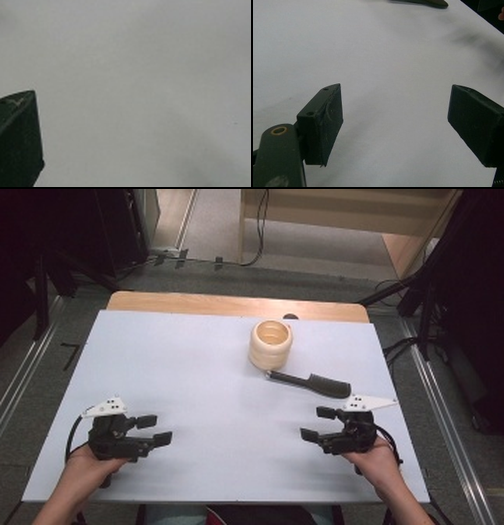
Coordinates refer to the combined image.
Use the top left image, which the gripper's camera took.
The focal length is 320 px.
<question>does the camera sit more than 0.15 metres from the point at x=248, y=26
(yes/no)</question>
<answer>yes</answer>
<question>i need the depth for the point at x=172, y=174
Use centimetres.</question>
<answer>16.4 centimetres</answer>
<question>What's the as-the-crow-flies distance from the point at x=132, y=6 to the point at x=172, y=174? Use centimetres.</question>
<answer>16.0 centimetres</answer>
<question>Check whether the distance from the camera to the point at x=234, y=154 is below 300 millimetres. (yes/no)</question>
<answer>yes</answer>
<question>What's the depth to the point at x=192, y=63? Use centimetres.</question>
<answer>21.0 centimetres</answer>
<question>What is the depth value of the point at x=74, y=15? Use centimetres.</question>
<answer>29.2 centimetres</answer>
